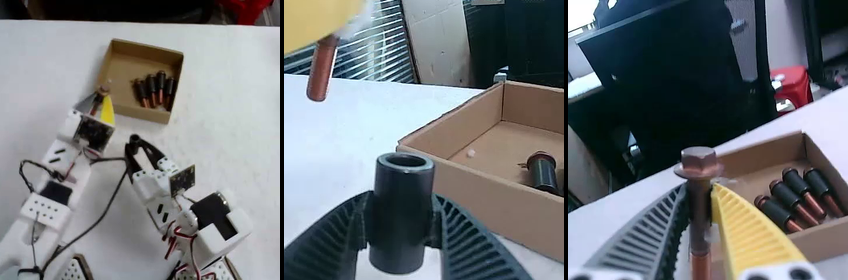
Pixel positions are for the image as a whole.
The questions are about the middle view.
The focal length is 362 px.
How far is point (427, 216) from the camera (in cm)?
12.6
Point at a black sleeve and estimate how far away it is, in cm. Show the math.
Pixel: (402, 210)
Endpoints: (397, 275), (409, 154)
Size in pixels = sqrt((409 - 397)**2 + (275 - 154)**2) = 122 px
Real size ~ 4.3 cm
Distance = focal length * real size / size in pixels = 362 * 4.3 / 122 = 12.8 cm
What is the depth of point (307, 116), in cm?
47.9
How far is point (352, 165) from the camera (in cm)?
36.1
